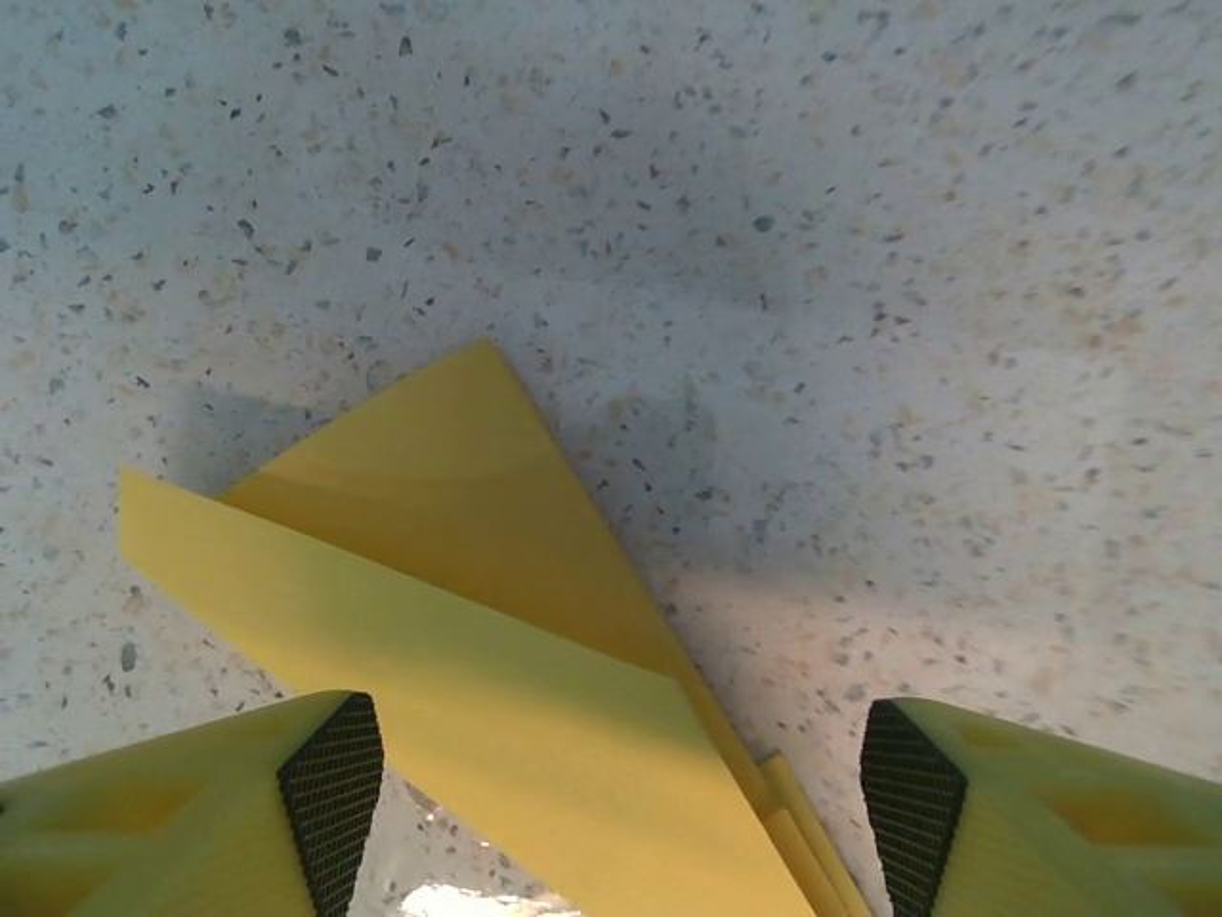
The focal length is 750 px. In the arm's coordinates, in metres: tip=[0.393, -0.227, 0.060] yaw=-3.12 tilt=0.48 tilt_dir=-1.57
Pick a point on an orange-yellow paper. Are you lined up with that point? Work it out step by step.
Orange-yellow paper: at (554, 715)
Going straight down, the gripper lands at: (620, 687)
Gap right in the image ≈ -0.010 m
Gap up in the image ≈ -0.006 m
Image right, in the arm's axes = (cos(yaw), sin(yaw)) = (cos(-3.12), sin(-3.12)) = (-1.000, -0.022)
Image up, in the arm's axes = (-sin(yaw), cos(yaw)) = (0.022, -1.000)
Move = gap right × image right + gap up × image up = -0.010 × (-1.000, -0.022) + (-0.006) × (0.022, -1.000) = (0.010, 0.006) m
Target = tip + move = (0.393, -0.227) + (0.010, 0.006) = (0.403, -0.221) m
Length of the move = √(0.010² + 0.006²) = 0.012 m
Lined up (within 0.02 m)? 0.012 < 0.02, so yes
